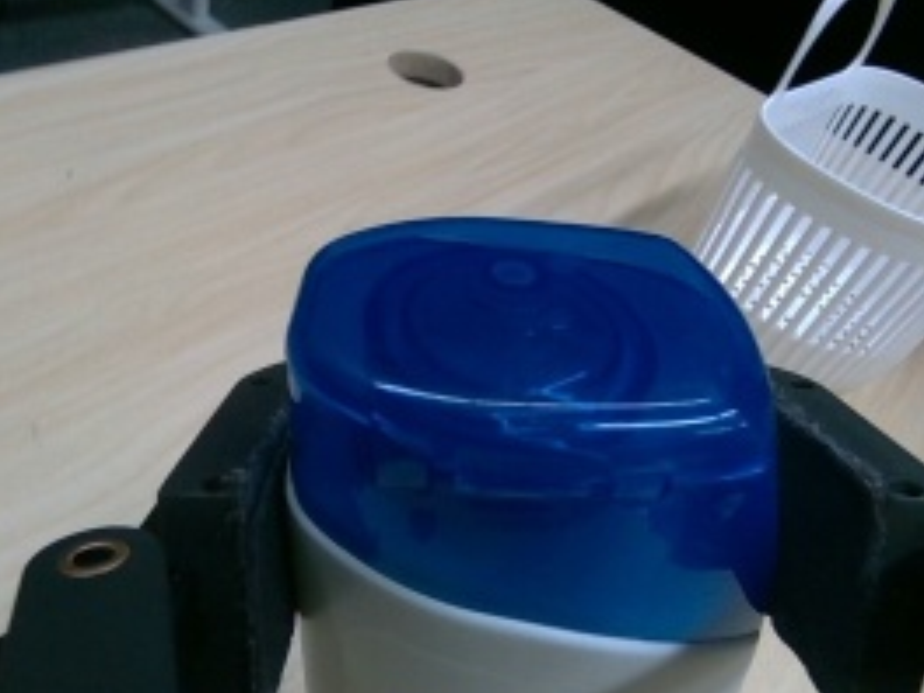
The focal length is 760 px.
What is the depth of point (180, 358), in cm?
28.0
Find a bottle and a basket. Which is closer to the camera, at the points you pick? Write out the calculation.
Bottle: pixel (519, 642), depth ≈ 7.3 cm
Basket: pixel (876, 208), depth ≈ 27.9 cm
Depths: 7.3 < 27.9
Closer to the camera: bottle
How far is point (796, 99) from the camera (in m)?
0.34
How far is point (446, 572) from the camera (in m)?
0.07
